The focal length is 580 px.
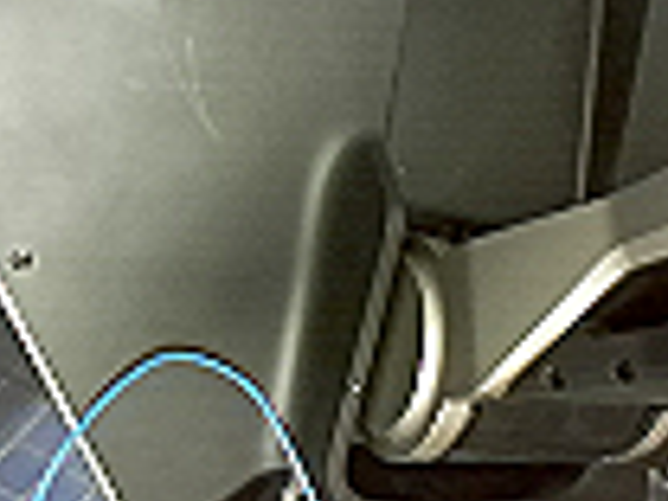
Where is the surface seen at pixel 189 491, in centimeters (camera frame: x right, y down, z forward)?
(-8.3, 13.9, 33.2)

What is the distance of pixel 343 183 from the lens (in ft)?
1.097

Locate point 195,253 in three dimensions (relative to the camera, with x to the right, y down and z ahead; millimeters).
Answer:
(-76, 2, 322)

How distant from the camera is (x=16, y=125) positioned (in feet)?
0.945

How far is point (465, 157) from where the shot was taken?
409 mm

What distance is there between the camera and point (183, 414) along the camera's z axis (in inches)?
12.82

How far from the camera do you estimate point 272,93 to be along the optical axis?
0.329 meters

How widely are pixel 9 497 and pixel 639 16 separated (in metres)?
0.751

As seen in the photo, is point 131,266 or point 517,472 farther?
point 517,472

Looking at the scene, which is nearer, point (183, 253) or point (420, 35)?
point (183, 253)

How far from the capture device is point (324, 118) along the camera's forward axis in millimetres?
338

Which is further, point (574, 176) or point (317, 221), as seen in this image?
point (574, 176)

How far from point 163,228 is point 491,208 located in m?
0.232

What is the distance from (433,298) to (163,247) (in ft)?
0.481

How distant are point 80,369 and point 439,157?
0.856ft

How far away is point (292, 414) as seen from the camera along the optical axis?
1.127 ft

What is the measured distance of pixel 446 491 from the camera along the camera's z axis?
38.2 centimetres

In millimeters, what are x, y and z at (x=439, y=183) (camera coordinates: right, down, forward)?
(75, -47, 403)

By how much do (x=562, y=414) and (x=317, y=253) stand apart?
164 mm

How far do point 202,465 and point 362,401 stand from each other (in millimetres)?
100

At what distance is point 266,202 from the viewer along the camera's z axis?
13.06 inches
